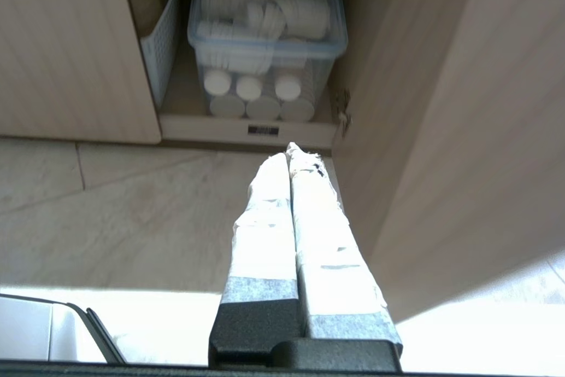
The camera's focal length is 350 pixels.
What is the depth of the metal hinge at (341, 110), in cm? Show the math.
Real size ≈ 10.6 cm
Edges: (340, 90), (343, 137)
Size in pixels = √((343 − 340)² + (137 − 90)²) = 47 px
Depth = focal length × real size / size in pixels = 350 × 10.6 / 47 = 78.9 cm
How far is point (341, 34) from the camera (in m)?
0.68
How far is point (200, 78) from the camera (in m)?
0.75
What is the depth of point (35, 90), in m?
0.69
